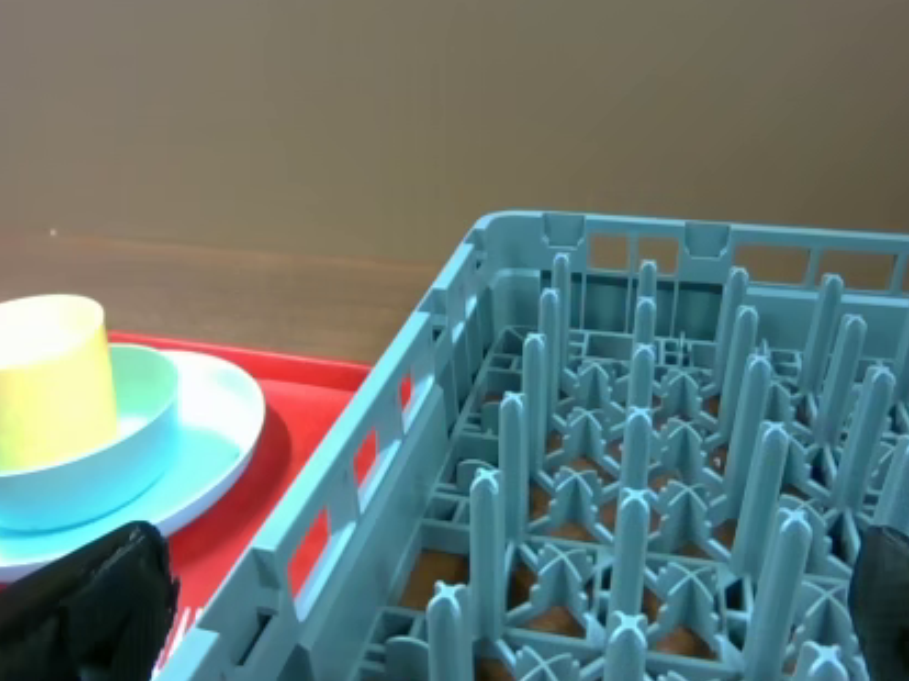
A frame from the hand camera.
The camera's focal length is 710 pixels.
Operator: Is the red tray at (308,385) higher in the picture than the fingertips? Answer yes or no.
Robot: Yes.
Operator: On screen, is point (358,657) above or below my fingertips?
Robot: In the picture, point (358,657) is below the fingertips.
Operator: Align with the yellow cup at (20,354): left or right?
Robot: It's left for the yellow cup at (20,354).
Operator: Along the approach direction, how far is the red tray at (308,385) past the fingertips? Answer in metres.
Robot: Approximately 0.330 m.
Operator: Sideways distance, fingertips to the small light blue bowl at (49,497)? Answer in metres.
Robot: 0.209 m to the left, more or less.
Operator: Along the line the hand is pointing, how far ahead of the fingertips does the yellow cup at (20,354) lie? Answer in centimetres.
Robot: About 21.7 cm, forward only.
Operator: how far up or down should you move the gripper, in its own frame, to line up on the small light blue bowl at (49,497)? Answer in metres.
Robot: The gripper should go 0.144 m down.
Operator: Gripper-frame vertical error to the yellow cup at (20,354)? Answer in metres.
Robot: It's 0.092 m down in the gripper's frame.
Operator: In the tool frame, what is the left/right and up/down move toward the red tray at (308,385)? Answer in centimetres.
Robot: It's 13.5 cm to the left and 17.7 cm down.
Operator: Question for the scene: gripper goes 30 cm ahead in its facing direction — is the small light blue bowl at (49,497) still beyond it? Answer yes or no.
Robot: no
